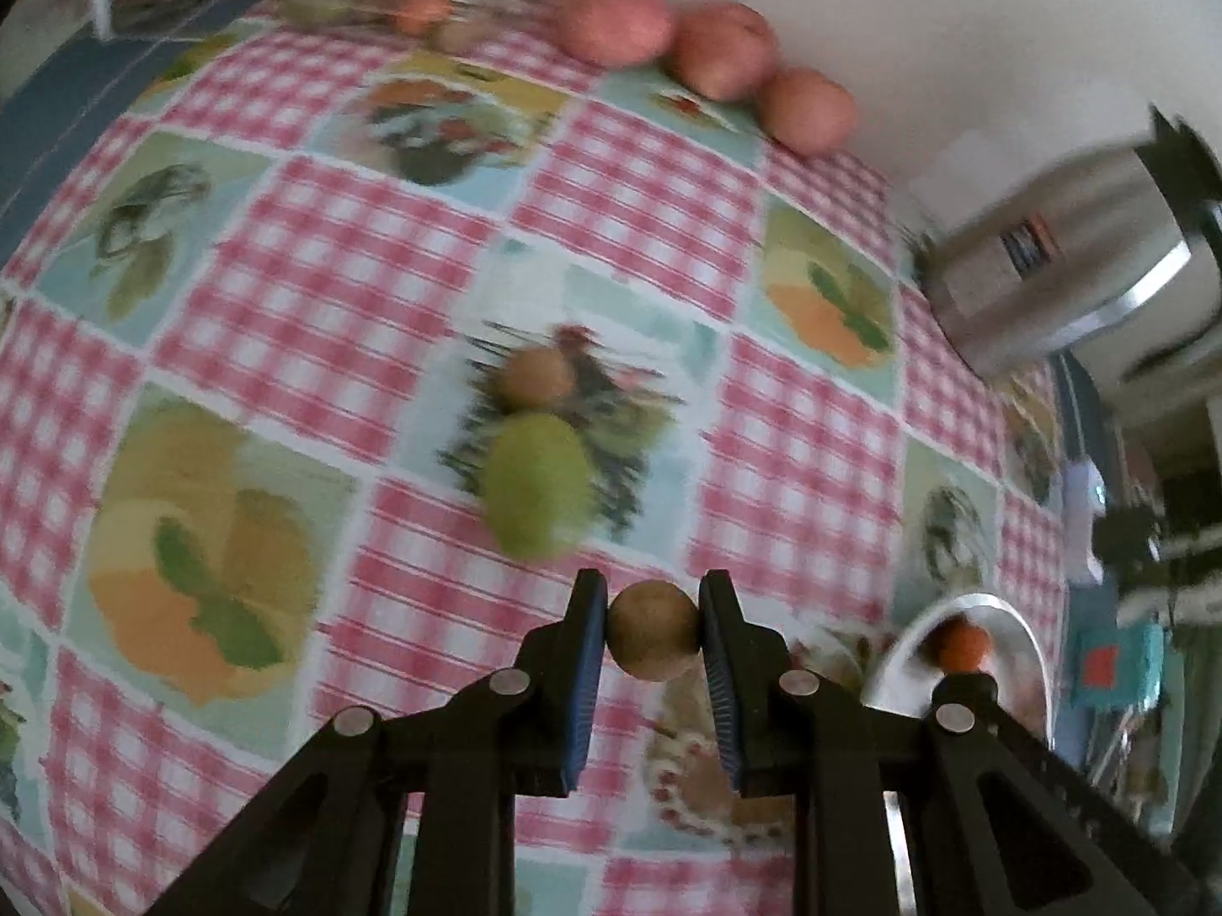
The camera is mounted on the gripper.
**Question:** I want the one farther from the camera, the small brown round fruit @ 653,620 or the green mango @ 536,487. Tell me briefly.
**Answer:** The more distant is the green mango.

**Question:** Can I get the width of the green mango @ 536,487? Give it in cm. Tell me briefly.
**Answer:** It's about 3.7cm across.

